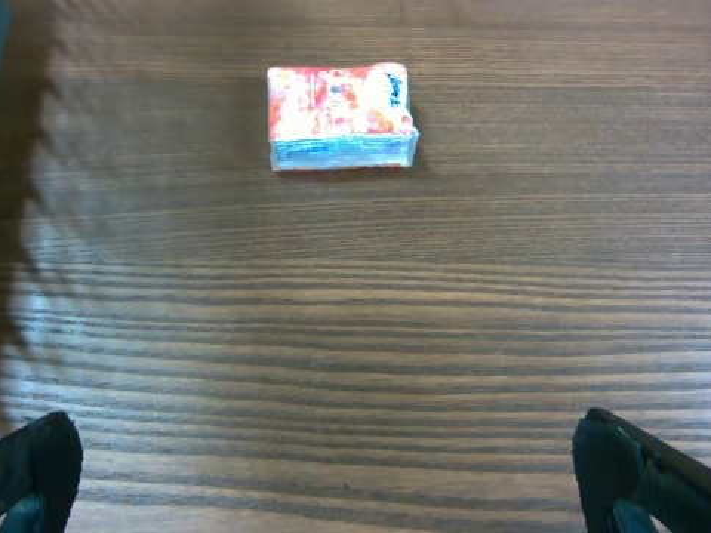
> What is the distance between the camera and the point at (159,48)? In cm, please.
29 cm.
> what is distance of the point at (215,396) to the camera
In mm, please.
202 mm.
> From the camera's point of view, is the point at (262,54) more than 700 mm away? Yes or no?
No.
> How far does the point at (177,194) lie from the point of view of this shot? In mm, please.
244 mm.
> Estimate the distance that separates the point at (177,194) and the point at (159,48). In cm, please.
11 cm.
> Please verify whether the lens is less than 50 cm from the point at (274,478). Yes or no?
Yes.
